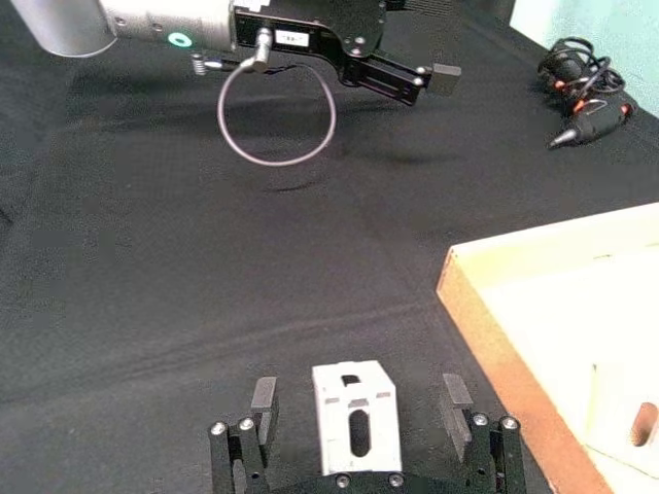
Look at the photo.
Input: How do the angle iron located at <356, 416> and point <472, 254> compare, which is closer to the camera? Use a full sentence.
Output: Of point <472, 254> and the angle iron located at <356, 416>, the one nearer the lens is the angle iron located at <356, 416>.
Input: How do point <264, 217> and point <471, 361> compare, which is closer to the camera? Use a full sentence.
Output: Of point <471, 361> and point <264, 217>, the one nearer the lens is point <471, 361>.
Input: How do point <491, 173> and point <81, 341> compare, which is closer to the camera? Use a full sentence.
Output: Of point <81, 341> and point <491, 173>, the one nearer the lens is point <81, 341>.
